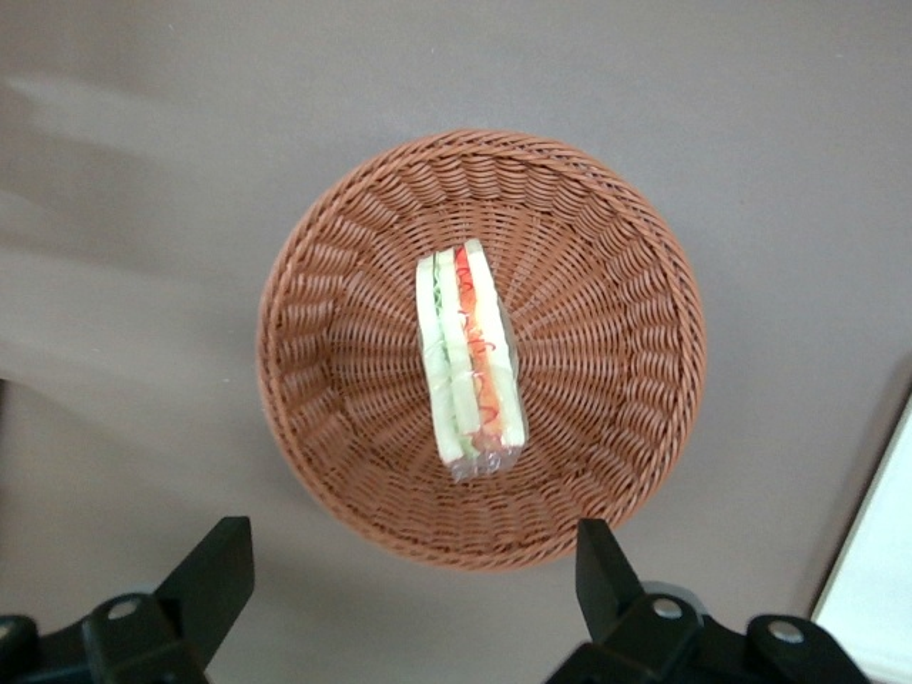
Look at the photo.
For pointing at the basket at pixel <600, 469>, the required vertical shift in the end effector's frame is down.
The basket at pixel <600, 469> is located 0.26 m from the end effector's fingertips.
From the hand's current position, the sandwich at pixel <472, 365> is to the right.
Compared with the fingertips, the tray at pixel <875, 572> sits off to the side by 0.34 m to the right.
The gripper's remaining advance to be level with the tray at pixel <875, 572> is 0.24 m.
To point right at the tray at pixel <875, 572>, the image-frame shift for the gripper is down.
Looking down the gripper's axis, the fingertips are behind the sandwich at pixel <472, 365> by 0.15 m.
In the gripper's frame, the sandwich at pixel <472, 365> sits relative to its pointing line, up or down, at 0.02 m up.
